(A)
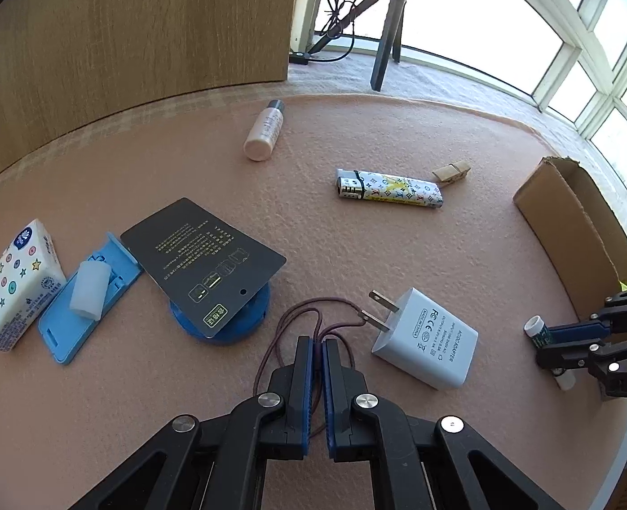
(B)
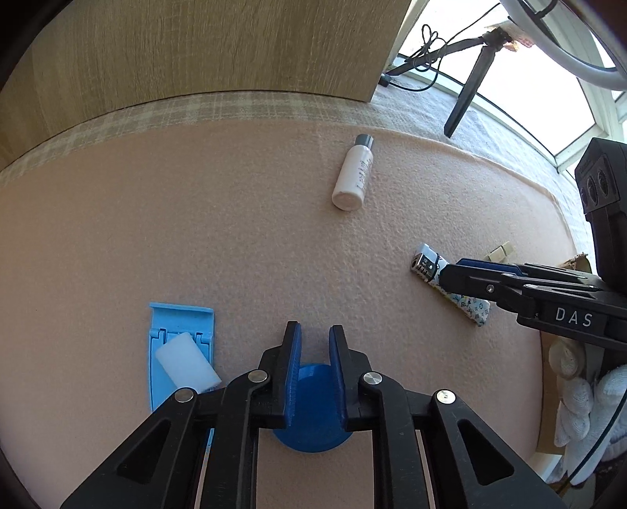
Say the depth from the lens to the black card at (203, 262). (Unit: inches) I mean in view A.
Around 5.4 in.

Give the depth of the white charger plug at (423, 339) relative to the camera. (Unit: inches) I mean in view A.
Around 5.0 in.

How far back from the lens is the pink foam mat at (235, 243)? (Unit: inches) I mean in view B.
Around 5.8 in.

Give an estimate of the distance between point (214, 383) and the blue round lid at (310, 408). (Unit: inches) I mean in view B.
Around 2.0 in.

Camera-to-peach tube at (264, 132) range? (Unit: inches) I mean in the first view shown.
Around 7.8 in.

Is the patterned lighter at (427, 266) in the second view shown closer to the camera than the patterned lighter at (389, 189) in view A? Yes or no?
Yes.

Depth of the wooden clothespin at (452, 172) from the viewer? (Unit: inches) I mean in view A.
Around 8.9 in.

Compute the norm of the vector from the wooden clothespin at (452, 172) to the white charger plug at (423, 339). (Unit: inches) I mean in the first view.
Around 6.7 in.

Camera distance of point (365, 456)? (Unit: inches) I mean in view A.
Around 2.3 in.

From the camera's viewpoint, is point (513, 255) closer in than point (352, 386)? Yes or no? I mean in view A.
No.

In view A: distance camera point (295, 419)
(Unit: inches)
Around 2.6 in.

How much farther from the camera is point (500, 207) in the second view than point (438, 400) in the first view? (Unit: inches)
4.1 in.

